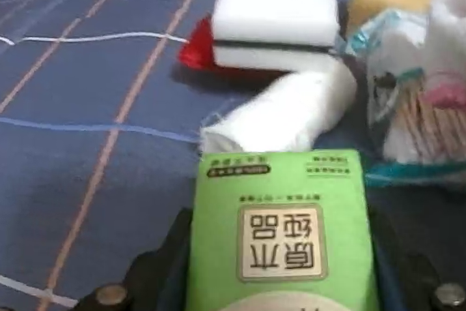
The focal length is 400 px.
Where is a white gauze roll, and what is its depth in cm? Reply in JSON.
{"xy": [285, 109], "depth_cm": 16.2}
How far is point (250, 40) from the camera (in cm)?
16.9
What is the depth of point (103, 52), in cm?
24.6
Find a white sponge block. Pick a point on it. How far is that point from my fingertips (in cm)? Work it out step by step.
Where the fingertips would meet: at (280, 221), depth: about 13.1 cm
White sponge block: at (273, 4), depth: about 17.1 cm
Forward = object depth - fingertip depth = 17.1 - 13.1 = 4.0 cm
Right of the fingertips: about -0.3 cm
Down from the fingertips: about -8.5 cm
Distance = sqrt(forward^2 + right^2 + down^2) = sqrt(4.0^2 + (-0.3)^2 + (-8.5)^2) = 9.4 cm
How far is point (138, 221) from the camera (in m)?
0.147
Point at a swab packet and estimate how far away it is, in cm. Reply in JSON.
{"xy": [422, 121], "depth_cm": 16.2}
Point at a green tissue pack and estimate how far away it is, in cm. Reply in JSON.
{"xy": [283, 259], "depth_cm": 9.2}
